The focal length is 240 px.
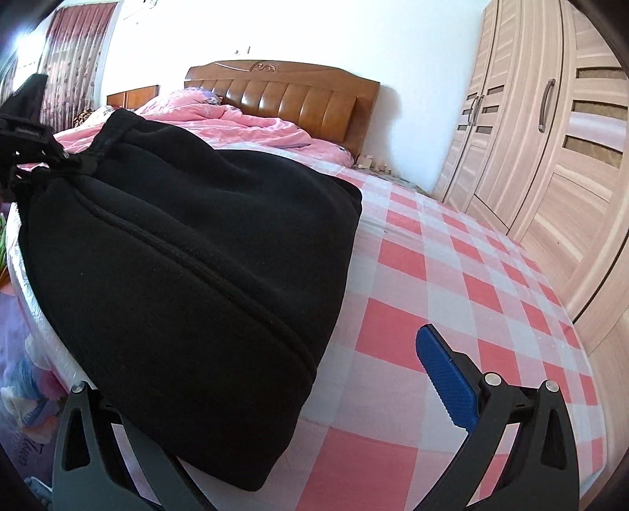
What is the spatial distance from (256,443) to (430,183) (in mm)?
1888

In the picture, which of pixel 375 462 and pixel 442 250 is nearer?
pixel 375 462

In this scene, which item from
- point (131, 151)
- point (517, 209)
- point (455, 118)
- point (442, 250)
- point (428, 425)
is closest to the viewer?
point (428, 425)

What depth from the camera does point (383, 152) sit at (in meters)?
1.61

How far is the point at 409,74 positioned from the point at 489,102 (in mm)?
721

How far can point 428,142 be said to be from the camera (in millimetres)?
1461

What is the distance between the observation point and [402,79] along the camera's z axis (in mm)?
1278

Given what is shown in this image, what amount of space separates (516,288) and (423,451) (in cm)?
30.6

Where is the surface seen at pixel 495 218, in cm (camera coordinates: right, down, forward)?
(61.7, -14.8, 66.0)

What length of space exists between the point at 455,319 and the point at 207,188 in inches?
9.29

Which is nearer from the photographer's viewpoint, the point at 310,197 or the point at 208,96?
the point at 310,197

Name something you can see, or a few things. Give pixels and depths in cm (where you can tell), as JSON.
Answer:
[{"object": "pale wood-grain wardrobe", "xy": [550, 157]}, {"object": "padded brown headboard", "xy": [283, 102], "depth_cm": 146.9}, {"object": "pants", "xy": [177, 256], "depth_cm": 7.8}, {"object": "bed", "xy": [452, 275], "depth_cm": 25.4}]

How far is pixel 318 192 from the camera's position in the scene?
192mm

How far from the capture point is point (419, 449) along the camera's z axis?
99mm

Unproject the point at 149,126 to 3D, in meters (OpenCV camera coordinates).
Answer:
(-0.165, -0.133, 0.170)

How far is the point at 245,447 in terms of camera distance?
0.06 meters

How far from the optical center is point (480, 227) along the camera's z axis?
453 mm

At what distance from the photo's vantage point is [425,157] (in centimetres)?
153.1
